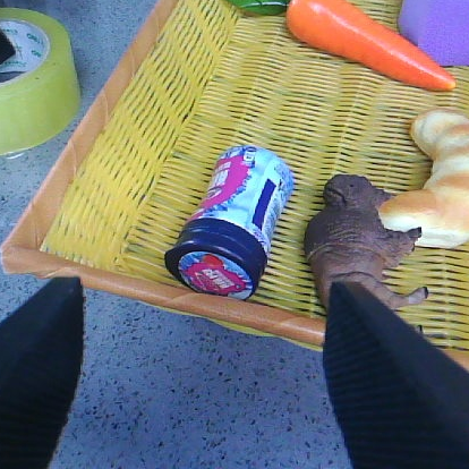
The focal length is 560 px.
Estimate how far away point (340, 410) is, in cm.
10.6
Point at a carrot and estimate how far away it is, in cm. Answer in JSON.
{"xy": [326, 22], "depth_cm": 43.0}
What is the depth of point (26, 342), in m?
0.085
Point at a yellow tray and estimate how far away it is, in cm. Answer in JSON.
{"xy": [211, 78], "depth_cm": 42.7}
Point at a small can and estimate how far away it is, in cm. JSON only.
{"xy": [218, 256], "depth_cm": 26.9}
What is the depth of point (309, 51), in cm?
45.1
